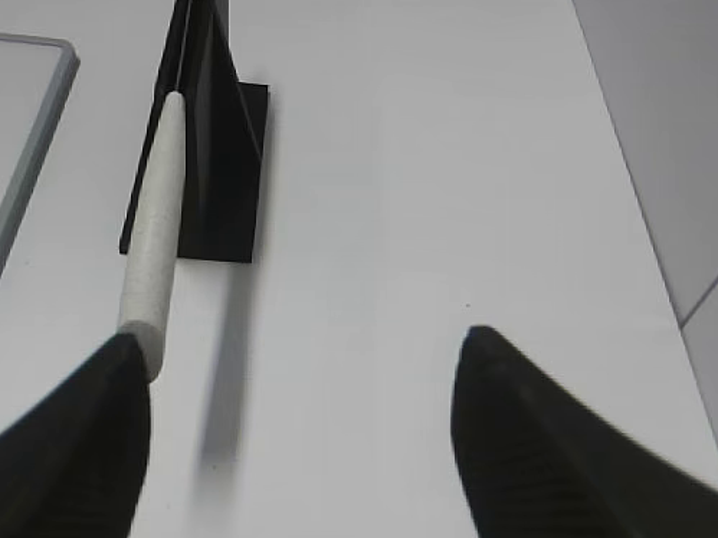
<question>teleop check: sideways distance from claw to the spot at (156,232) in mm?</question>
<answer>55 mm left</answer>
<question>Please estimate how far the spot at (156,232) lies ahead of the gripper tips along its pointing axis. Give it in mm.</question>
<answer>151 mm</answer>
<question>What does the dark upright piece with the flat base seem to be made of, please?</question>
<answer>Probably metal or hard plastic.</answer>
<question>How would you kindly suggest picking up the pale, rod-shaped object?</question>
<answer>Please close the fingers gently around its sides, taking care not to knock the dark upright piece beside it.</answer>
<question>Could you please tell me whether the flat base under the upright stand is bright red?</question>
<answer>It isn't red, I'm afraid; the flat base is black.</answer>
